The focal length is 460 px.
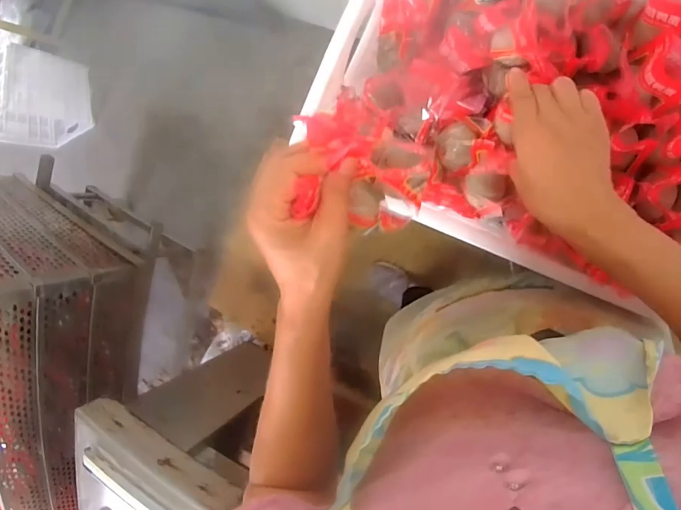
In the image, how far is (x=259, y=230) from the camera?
30.8cm

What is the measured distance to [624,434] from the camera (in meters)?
0.18

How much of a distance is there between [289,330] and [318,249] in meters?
0.07

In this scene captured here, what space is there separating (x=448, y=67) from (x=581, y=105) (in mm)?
196

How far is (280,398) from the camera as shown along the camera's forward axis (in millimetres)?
344

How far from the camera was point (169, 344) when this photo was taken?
1.58 meters

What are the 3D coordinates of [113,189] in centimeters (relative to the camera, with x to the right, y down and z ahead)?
(-91.1, -22.7, 166.3)

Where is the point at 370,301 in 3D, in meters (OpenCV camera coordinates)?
(0.077, 0.125, 1.231)

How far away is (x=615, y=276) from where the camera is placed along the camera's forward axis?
0.932 ft

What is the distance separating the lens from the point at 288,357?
1.109 ft

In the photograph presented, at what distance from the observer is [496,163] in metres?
0.39

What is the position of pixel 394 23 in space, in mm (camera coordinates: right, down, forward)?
(57, -276, 499)

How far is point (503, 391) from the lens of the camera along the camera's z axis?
0.26 m

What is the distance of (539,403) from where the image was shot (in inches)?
9.36

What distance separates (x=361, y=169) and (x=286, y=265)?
0.279 ft

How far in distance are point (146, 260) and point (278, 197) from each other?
887 millimetres
